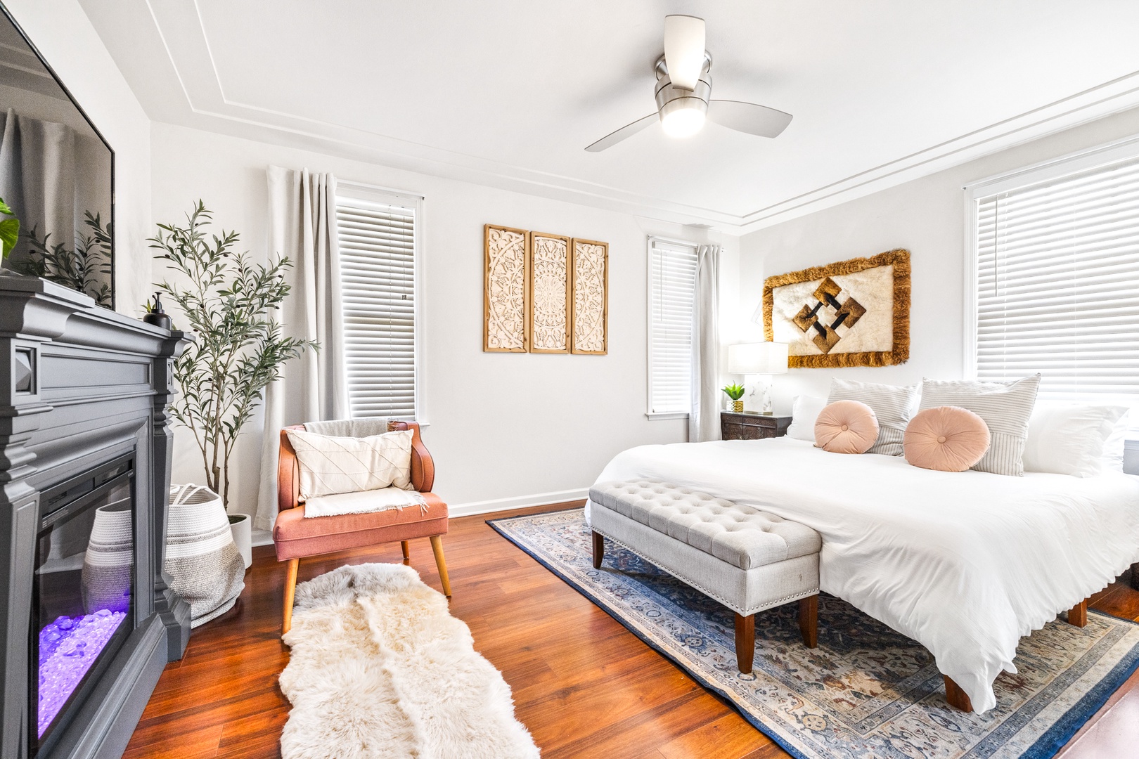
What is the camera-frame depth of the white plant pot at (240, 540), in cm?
283.0
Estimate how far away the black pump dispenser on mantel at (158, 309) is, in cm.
196.3
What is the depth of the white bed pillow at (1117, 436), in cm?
268.9
